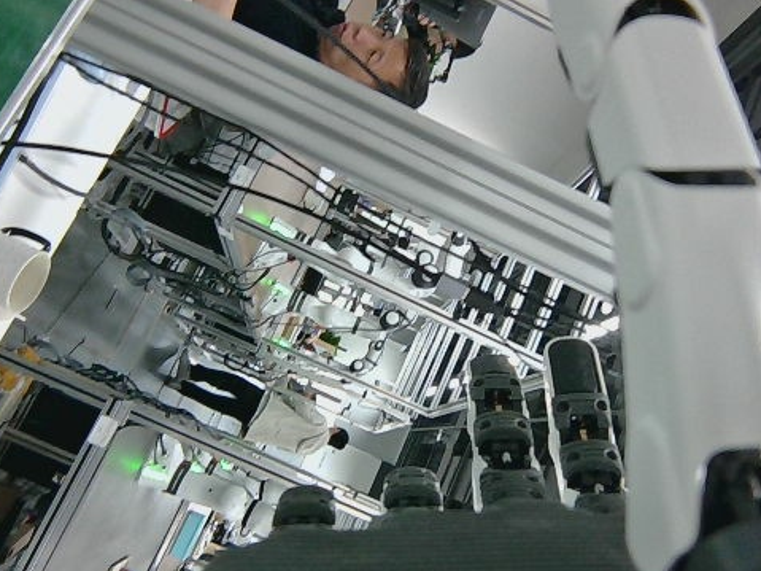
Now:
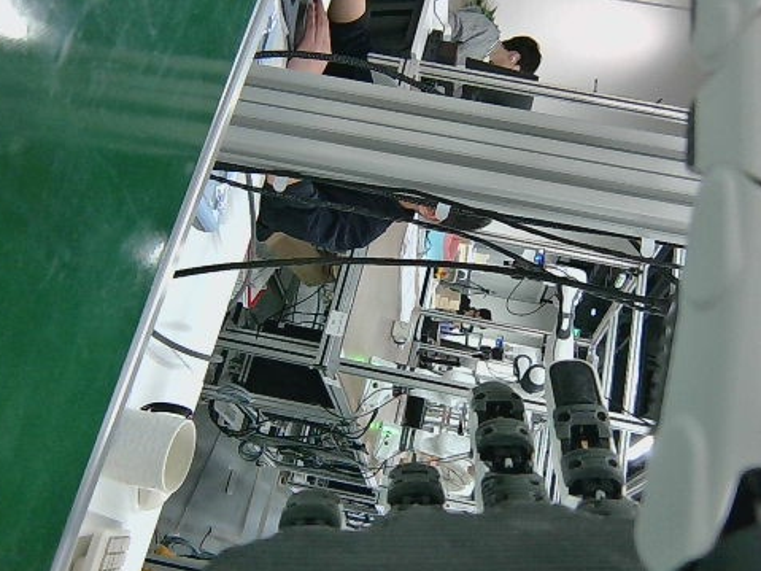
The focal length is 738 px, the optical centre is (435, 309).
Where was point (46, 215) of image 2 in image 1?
out of view
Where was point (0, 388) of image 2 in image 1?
out of view
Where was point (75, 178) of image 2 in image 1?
out of view
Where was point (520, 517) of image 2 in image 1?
on the gripper
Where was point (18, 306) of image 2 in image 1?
out of view
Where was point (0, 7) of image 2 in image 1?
out of view
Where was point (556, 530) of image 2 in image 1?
on the gripper
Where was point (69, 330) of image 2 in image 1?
out of view
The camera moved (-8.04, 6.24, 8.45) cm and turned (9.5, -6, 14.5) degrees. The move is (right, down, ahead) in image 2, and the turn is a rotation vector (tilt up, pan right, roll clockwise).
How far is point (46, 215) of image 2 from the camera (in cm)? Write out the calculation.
Match in image 1: out of view, so can't triangulate
Depth by eye ≈ 19.4 cm
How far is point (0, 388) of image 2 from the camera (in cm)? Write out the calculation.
Match in image 1: out of view, so can't triangulate
Depth by eye ≈ 18.7 cm
